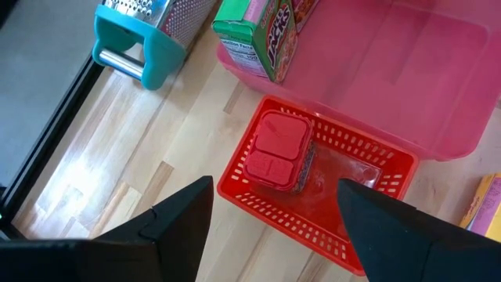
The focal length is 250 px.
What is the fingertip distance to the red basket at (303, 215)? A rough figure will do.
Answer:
18 cm
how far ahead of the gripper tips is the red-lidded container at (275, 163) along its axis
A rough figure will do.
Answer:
10 cm
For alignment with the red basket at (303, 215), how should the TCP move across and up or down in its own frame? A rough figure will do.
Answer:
Right 4 cm, down 11 cm
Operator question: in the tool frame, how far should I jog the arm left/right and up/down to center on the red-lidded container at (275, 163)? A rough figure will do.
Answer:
Right 1 cm, down 3 cm
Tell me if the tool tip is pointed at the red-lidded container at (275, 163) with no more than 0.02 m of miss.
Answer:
No
